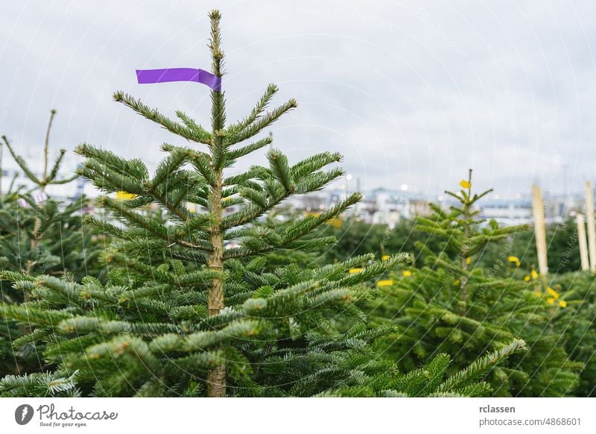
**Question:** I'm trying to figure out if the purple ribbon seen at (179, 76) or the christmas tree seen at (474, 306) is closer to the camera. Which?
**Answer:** The purple ribbon

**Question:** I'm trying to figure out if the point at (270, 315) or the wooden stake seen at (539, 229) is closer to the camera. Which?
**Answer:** The point at (270, 315)

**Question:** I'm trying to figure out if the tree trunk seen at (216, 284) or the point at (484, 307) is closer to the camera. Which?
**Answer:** The tree trunk seen at (216, 284)

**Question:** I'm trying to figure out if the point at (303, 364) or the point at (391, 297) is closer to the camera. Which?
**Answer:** The point at (303, 364)

